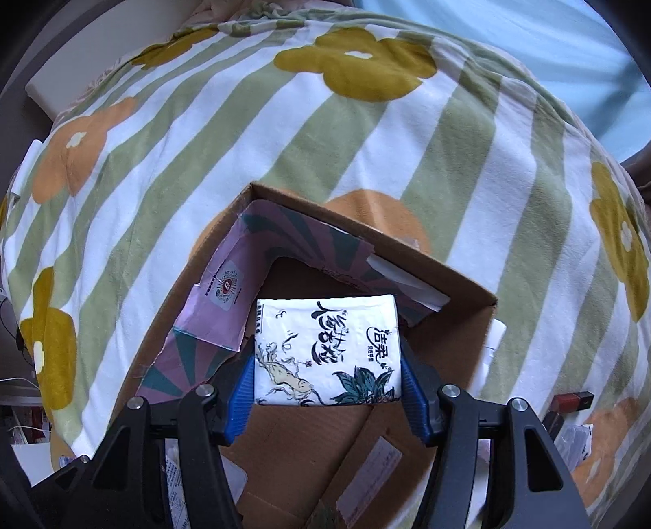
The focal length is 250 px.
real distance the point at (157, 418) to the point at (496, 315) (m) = 0.275
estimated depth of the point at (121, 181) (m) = 0.243
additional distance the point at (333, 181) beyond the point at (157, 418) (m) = 0.182
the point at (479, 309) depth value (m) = 0.129
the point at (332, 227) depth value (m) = 0.140
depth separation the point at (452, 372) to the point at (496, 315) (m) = 0.086
